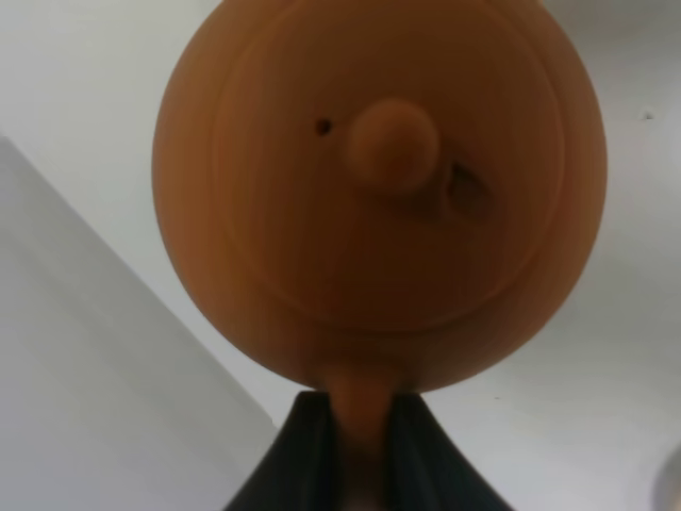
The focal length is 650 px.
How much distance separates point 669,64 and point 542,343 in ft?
0.334

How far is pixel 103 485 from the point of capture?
0.343 m

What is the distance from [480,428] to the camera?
0.864ft

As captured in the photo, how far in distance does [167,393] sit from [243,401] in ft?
0.140

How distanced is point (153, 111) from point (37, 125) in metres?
0.082

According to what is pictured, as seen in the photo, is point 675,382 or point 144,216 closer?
point 675,382

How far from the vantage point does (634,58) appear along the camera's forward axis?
6.25 inches

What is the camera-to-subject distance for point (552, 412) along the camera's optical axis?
0.780 feet

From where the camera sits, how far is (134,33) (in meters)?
0.242

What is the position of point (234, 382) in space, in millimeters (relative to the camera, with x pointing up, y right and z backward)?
(-68, -55, -338)

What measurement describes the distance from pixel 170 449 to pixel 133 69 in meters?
0.200

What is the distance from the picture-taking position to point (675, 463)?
222mm

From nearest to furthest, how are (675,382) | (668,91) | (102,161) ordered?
(668,91) < (675,382) < (102,161)

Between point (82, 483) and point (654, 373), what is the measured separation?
0.929 ft

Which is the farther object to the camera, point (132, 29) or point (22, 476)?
point (22, 476)

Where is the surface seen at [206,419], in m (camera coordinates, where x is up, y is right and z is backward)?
(-0.090, -0.072, -0.352)

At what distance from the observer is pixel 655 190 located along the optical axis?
0.174 meters

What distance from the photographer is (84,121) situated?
286mm

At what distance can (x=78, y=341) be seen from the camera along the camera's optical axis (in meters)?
0.349

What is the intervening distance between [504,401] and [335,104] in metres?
0.184

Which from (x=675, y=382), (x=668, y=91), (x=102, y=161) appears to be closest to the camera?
(x=668, y=91)

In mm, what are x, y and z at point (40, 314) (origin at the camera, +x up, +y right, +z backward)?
(-33, -160, -350)
